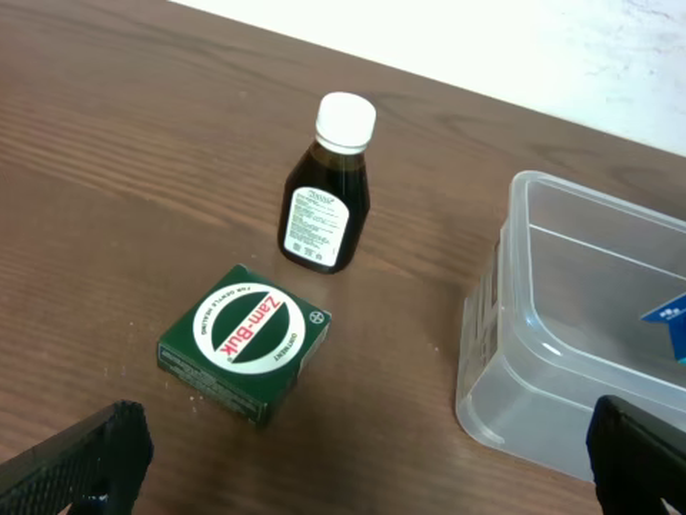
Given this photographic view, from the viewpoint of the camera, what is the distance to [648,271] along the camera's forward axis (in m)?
0.270

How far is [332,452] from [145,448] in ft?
0.486

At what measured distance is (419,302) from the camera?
31.0cm

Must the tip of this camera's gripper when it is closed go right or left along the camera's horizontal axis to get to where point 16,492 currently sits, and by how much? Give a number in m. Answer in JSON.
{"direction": "left", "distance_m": 0.046}

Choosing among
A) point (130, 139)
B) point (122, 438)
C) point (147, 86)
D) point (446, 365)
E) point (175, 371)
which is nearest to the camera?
point (122, 438)

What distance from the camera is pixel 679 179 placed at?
53.3 cm

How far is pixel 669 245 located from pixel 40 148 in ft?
1.363

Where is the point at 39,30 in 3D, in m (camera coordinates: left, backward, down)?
(0.290, -0.449, -0.216)

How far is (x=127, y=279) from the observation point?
275 millimetres

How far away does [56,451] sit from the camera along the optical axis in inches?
2.83

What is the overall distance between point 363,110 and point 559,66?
41.0 centimetres

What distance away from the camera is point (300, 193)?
10.56 inches

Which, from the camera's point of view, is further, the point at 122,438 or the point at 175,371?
the point at 175,371

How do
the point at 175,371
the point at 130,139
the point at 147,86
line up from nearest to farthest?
1. the point at 175,371
2. the point at 130,139
3. the point at 147,86

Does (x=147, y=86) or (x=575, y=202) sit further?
(x=147, y=86)

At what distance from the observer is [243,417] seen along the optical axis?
0.232 meters

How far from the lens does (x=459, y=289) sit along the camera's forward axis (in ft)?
1.073

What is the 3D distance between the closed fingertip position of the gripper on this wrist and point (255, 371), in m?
0.139

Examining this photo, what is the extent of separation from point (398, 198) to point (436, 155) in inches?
3.58

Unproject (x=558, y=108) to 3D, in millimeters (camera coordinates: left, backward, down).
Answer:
(-270, -571, -188)

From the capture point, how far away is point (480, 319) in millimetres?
252

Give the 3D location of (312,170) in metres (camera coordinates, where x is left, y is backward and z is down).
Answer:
(0.017, -0.259, -0.048)

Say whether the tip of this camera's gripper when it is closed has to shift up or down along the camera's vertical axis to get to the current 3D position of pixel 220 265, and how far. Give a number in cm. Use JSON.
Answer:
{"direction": "up", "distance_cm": 2.9}

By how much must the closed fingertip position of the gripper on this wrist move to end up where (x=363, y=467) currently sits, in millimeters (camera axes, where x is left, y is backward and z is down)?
(-8, -133, 69)

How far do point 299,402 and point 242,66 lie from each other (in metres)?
0.376

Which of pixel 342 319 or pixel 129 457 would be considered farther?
pixel 342 319

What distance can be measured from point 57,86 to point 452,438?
40.9 cm
